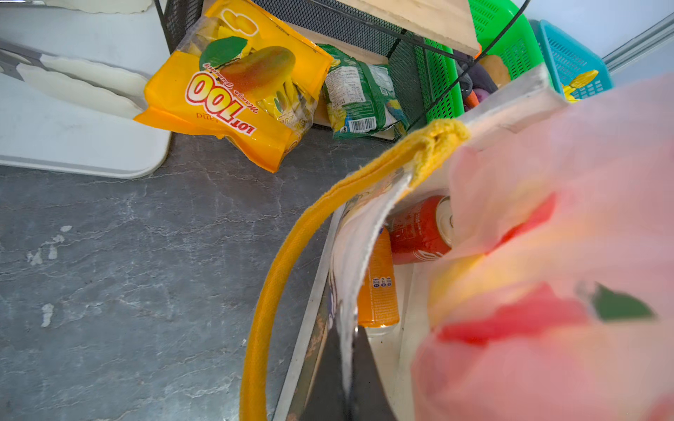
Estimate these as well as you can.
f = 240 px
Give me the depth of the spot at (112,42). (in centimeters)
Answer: 26.8
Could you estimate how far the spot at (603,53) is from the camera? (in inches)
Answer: 23.7
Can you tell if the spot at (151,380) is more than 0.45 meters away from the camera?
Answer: No
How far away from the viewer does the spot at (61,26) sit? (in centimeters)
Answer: 25.3
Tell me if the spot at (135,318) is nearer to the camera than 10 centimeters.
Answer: No
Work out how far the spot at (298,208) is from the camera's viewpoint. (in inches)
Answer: 12.0
